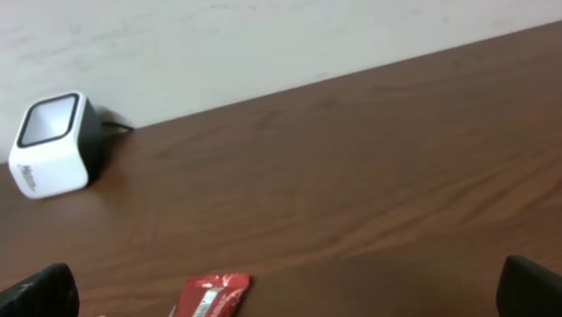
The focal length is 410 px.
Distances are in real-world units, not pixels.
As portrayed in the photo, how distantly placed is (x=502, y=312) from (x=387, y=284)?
0.651ft

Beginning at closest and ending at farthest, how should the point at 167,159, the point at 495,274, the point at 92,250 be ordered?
the point at 495,274
the point at 92,250
the point at 167,159

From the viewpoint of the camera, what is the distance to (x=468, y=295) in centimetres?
26.4

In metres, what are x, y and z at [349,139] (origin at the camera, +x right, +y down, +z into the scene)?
(0.075, -0.021, 0.454)

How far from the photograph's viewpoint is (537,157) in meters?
0.358

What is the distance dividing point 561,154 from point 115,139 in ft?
1.776

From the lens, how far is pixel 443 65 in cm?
55.3

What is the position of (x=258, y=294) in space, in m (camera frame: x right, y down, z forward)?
(-0.016, 0.099, 0.303)

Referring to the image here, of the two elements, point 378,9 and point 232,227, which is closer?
point 232,227

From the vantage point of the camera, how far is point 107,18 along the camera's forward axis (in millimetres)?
520

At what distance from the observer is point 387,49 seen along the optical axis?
0.580m

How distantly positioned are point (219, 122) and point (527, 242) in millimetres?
390

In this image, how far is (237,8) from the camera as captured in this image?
0.530 meters

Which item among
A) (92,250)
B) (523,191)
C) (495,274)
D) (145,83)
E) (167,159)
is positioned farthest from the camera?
(145,83)

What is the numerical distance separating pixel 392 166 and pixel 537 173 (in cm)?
12.0

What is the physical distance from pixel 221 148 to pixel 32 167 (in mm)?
216

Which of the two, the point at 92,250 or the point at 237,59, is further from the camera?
the point at 237,59

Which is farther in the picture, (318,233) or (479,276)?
(318,233)

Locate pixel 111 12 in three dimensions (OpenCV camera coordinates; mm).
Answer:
(-215, -185, 517)

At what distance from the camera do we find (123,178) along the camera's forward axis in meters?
0.494

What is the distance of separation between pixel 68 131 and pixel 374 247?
0.372 m

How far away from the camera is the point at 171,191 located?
17.56 inches

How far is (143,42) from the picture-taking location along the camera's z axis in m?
0.541
